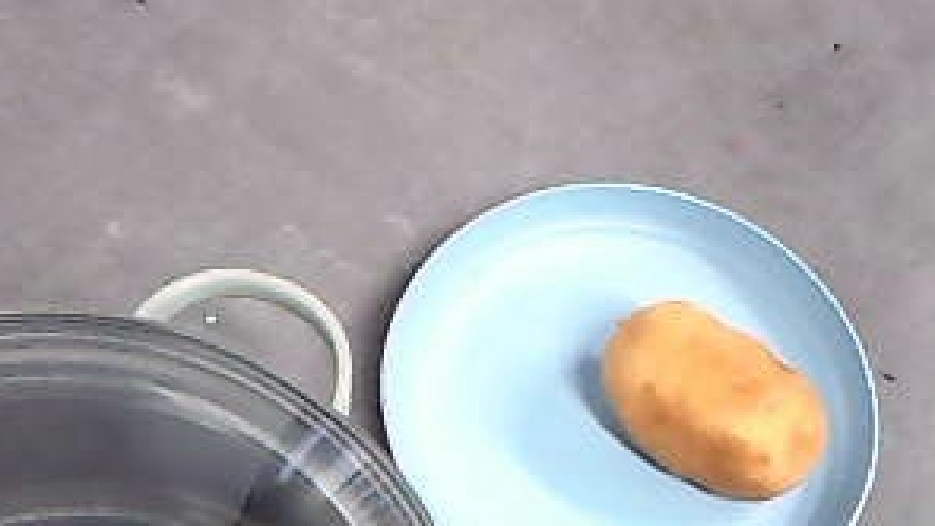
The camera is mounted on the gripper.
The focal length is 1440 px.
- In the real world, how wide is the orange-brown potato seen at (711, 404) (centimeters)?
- About 6.5cm
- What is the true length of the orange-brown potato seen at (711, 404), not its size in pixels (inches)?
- About 3.7in
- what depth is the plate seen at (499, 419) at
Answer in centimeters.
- About 57.7cm
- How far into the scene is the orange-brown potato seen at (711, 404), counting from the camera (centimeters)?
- About 55.7cm
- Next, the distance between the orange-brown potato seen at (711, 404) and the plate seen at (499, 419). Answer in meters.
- About 0.086m
